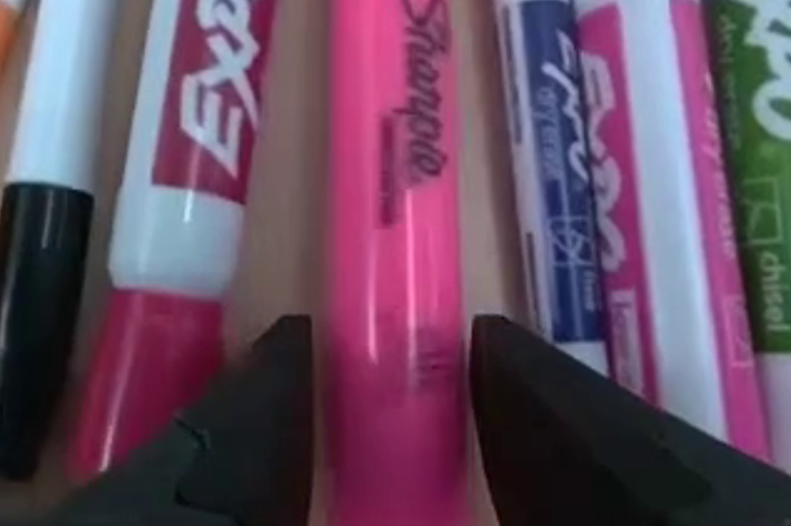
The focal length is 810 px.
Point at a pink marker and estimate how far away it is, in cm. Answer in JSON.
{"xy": [669, 258], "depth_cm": 10.3}
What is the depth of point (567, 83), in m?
0.109
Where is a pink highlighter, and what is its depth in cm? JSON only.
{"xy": [397, 360], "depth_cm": 10.0}
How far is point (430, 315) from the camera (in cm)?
10.2
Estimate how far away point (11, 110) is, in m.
0.119
